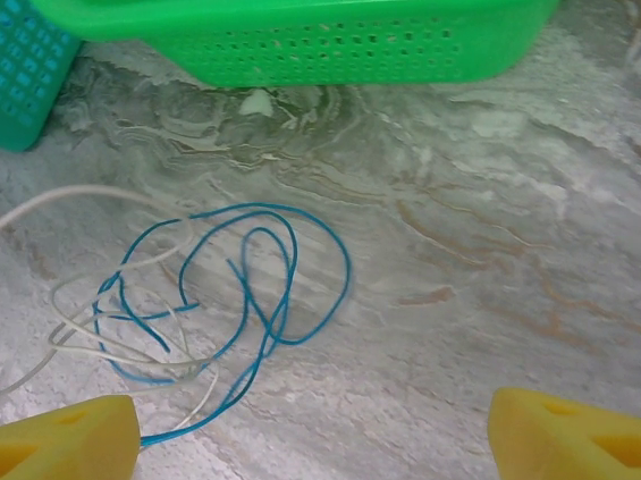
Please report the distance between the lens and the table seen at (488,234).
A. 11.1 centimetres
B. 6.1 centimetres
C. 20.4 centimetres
C. 20.4 centimetres
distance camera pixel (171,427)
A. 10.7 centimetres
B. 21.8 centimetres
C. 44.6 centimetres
B. 21.8 centimetres
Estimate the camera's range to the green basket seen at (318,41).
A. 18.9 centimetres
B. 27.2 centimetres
A. 18.9 centimetres
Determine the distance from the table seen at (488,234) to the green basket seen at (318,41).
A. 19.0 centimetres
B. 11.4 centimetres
B. 11.4 centimetres
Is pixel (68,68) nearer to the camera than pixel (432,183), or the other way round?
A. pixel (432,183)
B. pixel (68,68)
A. pixel (432,183)
